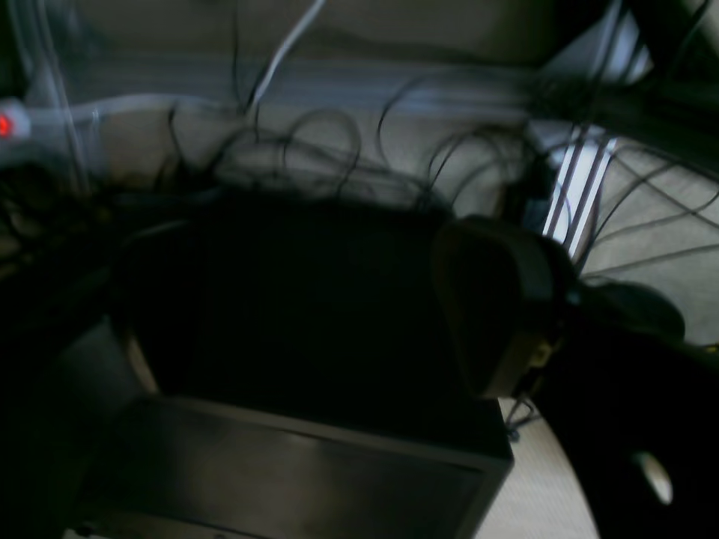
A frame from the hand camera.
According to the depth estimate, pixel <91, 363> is 7 cm from the camera.
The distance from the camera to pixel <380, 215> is 67 cm.
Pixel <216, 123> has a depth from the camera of 68 cm.
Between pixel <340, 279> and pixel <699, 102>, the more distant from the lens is pixel <340, 279>.
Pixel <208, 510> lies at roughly 34 cm from the camera.
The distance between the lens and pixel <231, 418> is 28 cm.
